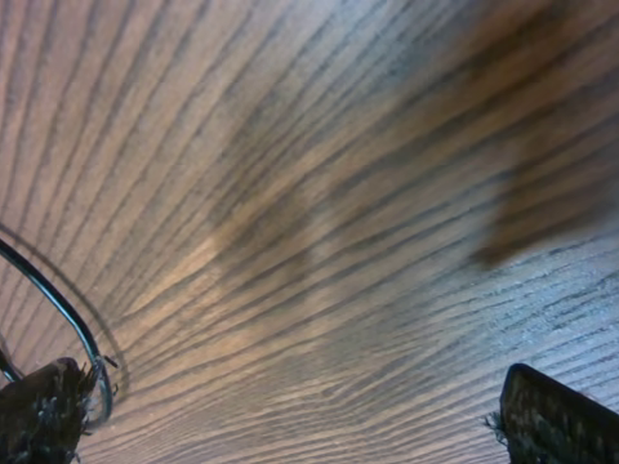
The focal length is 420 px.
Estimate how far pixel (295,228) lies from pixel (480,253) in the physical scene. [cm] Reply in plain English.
The real-world distance between pixel (480,253) and pixel (295,228) is approximately 5.3 centimetres.

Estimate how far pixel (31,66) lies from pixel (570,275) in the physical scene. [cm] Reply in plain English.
The real-world distance between pixel (570,275) and pixel (31,66) is approximately 17.4 centimetres.

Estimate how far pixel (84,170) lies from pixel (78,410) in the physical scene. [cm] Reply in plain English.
The real-world distance between pixel (78,410) and pixel (84,170) is approximately 9.3 centimetres.

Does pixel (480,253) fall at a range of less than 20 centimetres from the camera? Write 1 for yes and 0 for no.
1

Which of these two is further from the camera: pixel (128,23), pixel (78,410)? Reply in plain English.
As for pixel (128,23) and pixel (78,410), the farther away is pixel (128,23).

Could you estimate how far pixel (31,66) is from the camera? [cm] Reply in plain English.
Pixel (31,66) is at a depth of 13.5 centimetres.

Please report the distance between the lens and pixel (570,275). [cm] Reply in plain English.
The picture puts pixel (570,275) at a depth of 10.8 centimetres.

